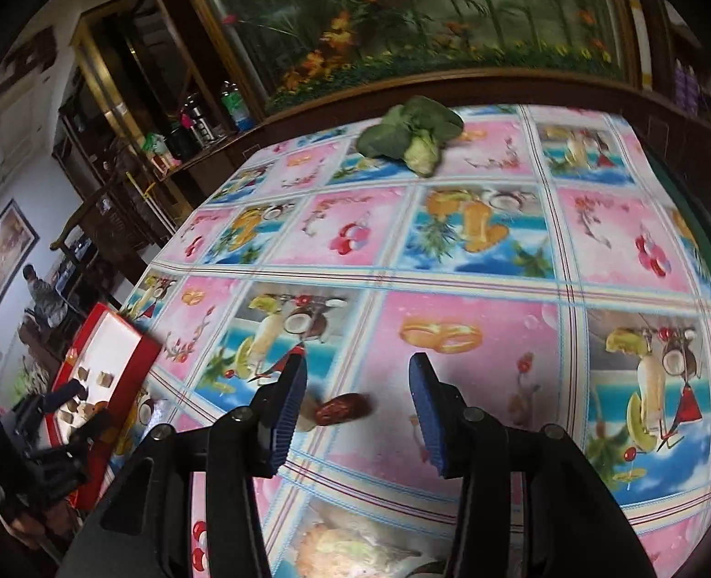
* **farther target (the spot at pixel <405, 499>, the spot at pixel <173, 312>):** The spot at pixel <173, 312>.
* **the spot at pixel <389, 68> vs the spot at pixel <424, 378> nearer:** The spot at pixel <424, 378>.
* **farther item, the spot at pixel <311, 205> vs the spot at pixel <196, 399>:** The spot at pixel <311, 205>.
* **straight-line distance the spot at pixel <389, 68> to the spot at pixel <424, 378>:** 128.0cm.
